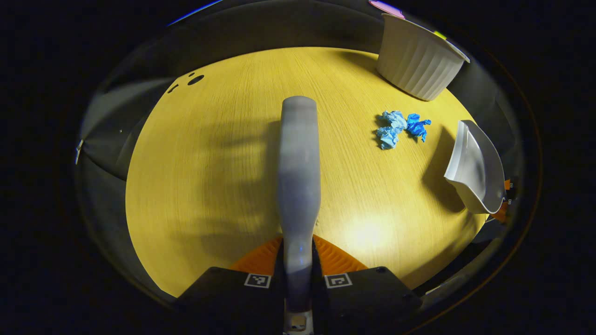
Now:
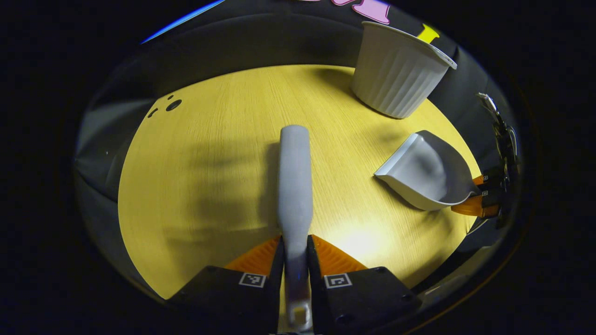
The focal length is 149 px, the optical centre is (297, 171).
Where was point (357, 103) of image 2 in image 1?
[385, 83]
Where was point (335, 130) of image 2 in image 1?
[361, 104]
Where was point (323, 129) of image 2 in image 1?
[350, 103]
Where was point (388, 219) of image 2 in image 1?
[412, 198]
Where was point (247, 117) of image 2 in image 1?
[273, 88]
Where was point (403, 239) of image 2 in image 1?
[425, 224]
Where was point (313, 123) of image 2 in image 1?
[339, 96]
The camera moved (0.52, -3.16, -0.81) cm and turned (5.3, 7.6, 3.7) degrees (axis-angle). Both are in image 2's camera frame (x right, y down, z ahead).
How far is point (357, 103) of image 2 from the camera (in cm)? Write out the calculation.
In image 1: (385, 83)
Lens distortion: too large to triangulate
Depth ≈ 28.8 cm
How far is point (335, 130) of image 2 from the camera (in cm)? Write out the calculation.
In image 1: (361, 104)
Lens distortion: too large to triangulate
Depth ≈ 24.1 cm
